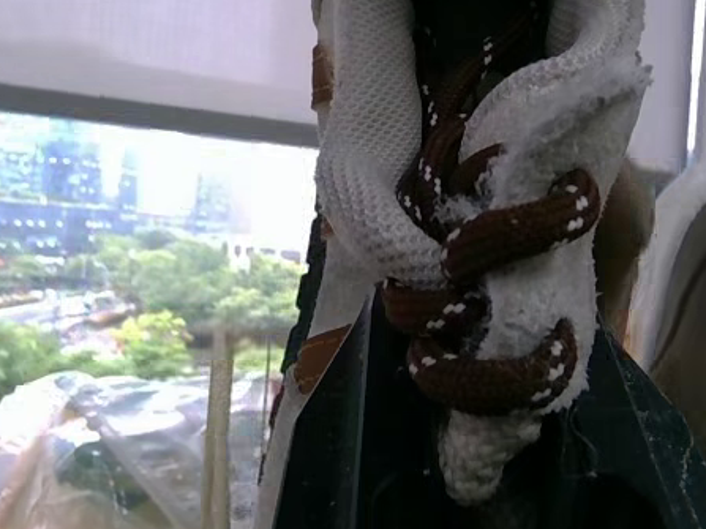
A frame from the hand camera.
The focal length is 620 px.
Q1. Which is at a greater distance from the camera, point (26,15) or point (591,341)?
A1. point (26,15)

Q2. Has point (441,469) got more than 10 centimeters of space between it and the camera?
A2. no

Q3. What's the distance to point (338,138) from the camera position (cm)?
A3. 7.5 centimeters

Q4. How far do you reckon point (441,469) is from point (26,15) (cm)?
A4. 103.5 centimeters

